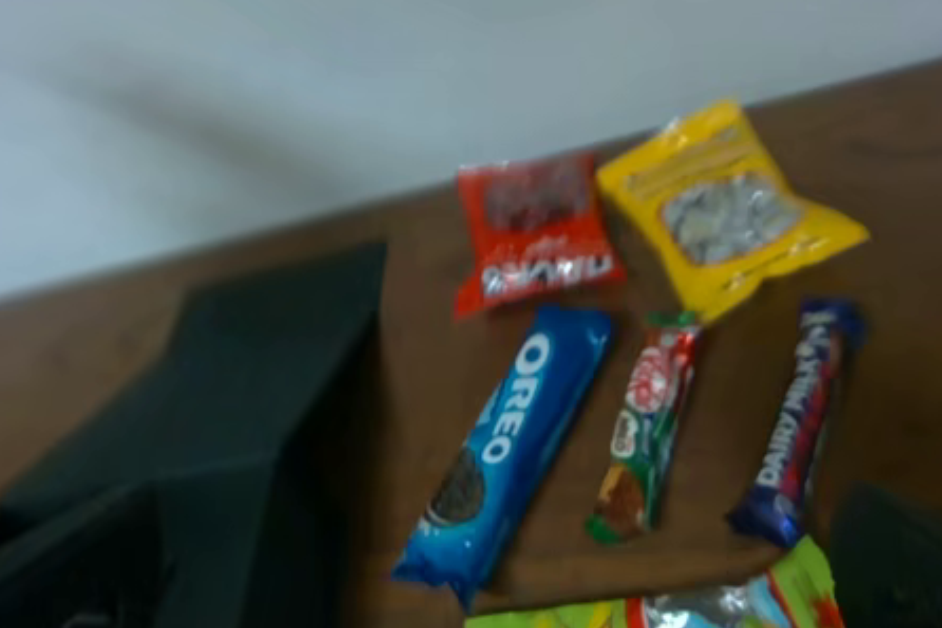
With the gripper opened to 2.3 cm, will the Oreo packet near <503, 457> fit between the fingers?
no

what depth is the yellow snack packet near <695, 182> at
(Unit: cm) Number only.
46.1

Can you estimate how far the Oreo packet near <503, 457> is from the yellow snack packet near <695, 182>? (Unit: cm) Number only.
23.0

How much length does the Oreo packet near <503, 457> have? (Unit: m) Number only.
0.175

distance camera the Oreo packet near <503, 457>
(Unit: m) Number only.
0.360

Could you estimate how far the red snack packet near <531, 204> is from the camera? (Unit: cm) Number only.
49.3

